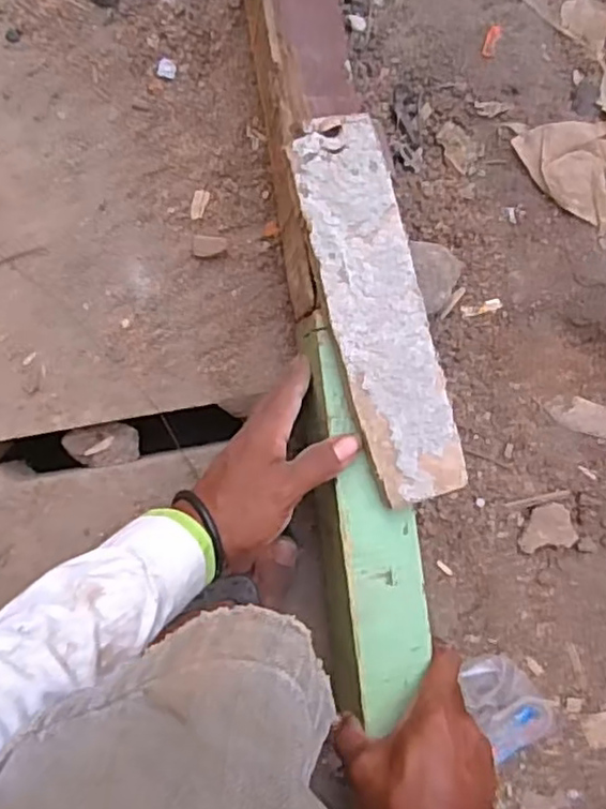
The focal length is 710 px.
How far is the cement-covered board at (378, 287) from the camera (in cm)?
46.3
